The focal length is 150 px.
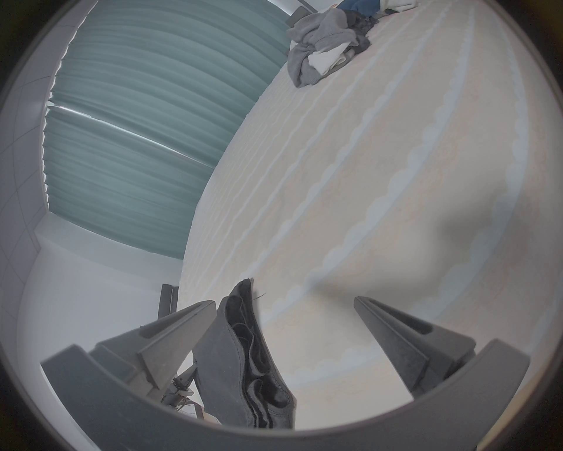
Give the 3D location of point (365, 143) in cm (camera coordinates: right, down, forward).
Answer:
(8.7, -8.5, 13.3)

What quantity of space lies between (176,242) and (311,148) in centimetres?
238.8

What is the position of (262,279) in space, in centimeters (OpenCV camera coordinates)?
(-2.6, 7.2, 19.8)

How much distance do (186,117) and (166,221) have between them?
4.189 feet

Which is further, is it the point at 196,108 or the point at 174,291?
the point at 174,291

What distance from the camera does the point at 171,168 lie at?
1.322 metres

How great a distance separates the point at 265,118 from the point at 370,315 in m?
0.607

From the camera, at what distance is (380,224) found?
0.104m

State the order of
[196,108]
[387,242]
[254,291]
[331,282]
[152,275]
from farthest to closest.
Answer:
[152,275], [196,108], [254,291], [331,282], [387,242]

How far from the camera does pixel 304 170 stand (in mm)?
200

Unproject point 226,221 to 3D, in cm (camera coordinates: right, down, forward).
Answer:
(-14.6, -1.2, 39.6)

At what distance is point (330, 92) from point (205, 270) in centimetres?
53.3

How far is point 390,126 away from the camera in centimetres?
11.3

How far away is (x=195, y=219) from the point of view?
3.505 feet

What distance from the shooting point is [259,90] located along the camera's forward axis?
1098 mm

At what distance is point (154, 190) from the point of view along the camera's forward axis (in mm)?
1391

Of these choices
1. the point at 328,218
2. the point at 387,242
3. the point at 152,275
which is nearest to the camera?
the point at 387,242

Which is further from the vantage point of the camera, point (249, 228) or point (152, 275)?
point (152, 275)

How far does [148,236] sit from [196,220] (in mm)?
1465

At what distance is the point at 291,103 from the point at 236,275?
0.431 meters

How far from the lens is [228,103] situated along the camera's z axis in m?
1.106

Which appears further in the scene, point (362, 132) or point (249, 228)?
point (249, 228)

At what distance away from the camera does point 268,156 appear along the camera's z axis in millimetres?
319
